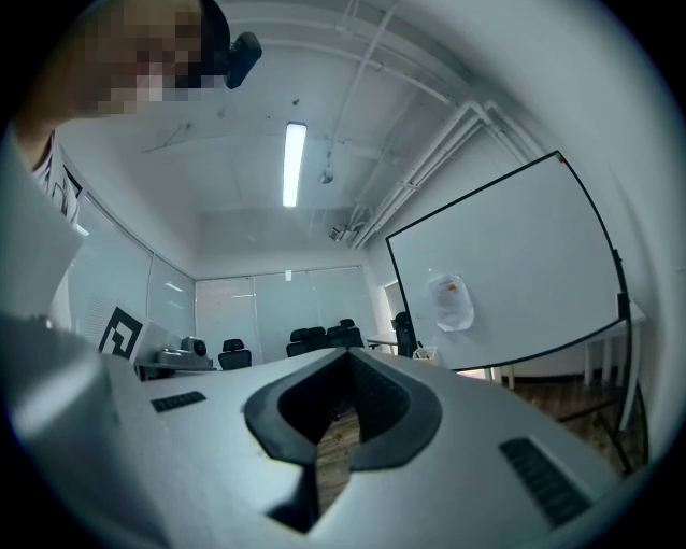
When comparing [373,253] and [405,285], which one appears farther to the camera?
[373,253]

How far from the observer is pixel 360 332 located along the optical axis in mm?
3278

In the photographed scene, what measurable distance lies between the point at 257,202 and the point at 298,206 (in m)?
0.835

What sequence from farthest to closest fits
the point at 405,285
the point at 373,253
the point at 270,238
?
1. the point at 373,253
2. the point at 270,238
3. the point at 405,285

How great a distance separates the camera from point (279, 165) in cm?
218.3

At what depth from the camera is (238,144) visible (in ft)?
5.398

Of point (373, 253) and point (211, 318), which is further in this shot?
point (373, 253)

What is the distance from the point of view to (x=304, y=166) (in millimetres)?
2289

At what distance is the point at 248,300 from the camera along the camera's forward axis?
2784 mm

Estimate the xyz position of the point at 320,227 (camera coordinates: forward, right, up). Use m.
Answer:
(3.655, -0.514, 1.085)

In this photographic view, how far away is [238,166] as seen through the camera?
1.977 m

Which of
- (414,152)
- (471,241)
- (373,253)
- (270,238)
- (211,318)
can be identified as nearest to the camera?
(471,241)

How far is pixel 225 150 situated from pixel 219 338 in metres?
3.045

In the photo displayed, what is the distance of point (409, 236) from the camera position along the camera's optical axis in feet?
3.070

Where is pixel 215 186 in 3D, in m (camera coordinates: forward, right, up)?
(2.190, -2.222, 1.507)

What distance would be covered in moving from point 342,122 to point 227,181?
6.747 ft

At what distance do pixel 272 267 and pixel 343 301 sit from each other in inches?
63.30

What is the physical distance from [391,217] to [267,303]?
2.830 meters

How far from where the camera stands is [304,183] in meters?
2.648

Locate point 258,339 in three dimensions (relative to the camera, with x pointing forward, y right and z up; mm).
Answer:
(2655, -1531, -1183)

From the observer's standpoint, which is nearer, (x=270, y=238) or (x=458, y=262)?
(x=458, y=262)

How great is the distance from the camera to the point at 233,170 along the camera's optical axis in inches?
79.74

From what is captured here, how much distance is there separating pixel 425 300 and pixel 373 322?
2.741 m
